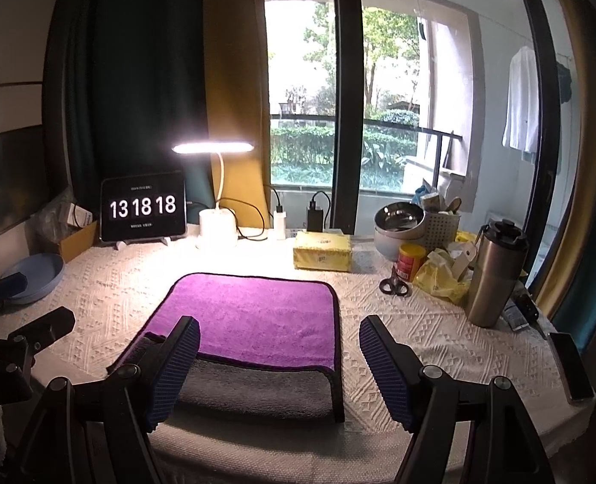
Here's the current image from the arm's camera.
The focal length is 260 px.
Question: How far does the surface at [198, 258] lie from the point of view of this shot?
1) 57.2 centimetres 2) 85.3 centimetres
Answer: 1

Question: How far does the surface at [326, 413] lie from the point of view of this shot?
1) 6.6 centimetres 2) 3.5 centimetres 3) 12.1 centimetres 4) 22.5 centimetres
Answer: 4

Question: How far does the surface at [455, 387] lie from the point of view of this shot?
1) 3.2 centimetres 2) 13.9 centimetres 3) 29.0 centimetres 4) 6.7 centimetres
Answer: 4

